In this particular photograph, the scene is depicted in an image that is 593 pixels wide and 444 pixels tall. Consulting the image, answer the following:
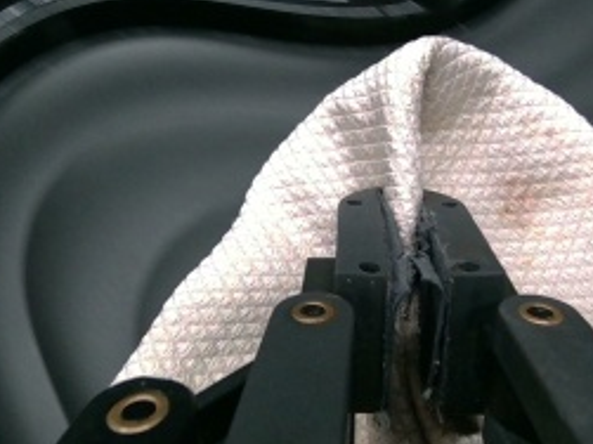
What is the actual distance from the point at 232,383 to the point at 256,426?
1.7 cm

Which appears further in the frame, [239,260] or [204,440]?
[239,260]

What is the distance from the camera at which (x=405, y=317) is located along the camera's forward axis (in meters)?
0.092

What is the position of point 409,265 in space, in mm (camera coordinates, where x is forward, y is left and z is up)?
(95, -21, -8)

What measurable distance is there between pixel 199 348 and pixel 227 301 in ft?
0.037

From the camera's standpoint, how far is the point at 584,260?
11.0cm

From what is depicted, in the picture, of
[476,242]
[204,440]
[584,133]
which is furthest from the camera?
[584,133]

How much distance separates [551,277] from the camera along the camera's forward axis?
0.112 metres

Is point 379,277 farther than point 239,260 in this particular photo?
No

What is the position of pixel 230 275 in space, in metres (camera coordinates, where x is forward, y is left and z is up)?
(0.113, 0.014, -0.011)

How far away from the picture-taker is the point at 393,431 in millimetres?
92

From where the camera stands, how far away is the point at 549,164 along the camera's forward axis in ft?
0.381

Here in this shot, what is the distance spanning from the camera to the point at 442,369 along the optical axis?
0.080 metres

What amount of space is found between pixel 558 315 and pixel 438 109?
65 mm

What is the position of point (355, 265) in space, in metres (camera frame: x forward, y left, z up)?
(0.082, -0.010, -0.007)

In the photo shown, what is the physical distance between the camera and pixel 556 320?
0.217 ft

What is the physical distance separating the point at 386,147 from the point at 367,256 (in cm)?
3.5

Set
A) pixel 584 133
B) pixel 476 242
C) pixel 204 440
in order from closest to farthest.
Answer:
pixel 204 440, pixel 476 242, pixel 584 133

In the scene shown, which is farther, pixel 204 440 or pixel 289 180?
pixel 289 180

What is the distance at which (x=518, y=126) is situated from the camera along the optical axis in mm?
115

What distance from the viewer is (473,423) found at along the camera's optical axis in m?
0.086

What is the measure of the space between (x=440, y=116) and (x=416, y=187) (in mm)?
23

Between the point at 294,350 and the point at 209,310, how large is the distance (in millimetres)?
44
